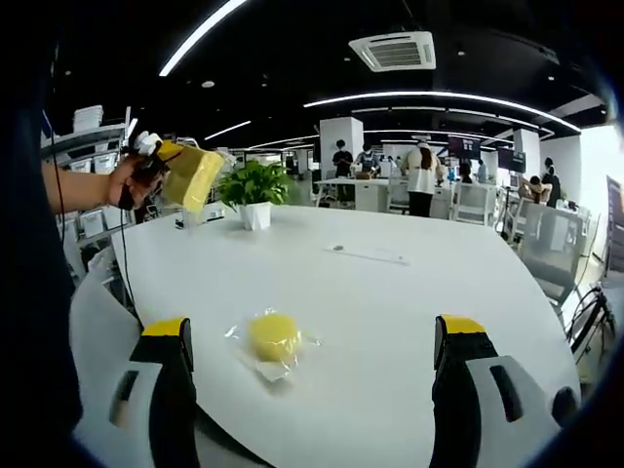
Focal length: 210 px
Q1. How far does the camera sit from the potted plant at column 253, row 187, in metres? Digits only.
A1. 0.813

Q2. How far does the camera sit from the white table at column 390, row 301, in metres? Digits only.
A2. 0.398

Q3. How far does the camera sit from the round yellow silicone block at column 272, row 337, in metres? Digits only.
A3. 0.274

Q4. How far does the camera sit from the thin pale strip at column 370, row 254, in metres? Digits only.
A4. 0.627

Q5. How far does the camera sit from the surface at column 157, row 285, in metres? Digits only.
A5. 0.467

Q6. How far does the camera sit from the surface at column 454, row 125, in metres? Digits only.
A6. 4.914

